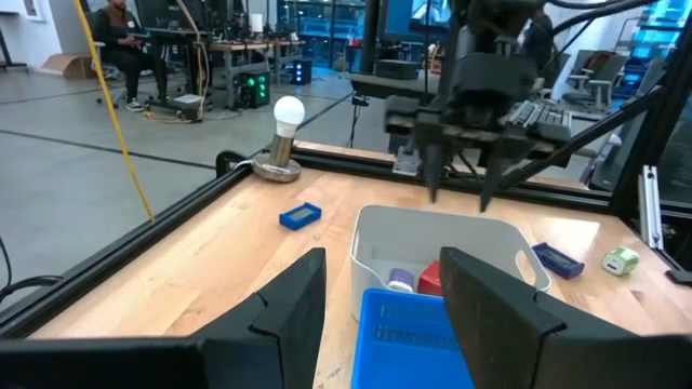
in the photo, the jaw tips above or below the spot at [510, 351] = above
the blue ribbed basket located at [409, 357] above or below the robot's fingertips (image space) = below
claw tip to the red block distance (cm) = 31.2
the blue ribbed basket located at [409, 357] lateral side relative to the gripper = right
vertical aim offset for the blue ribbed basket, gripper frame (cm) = down 20.1
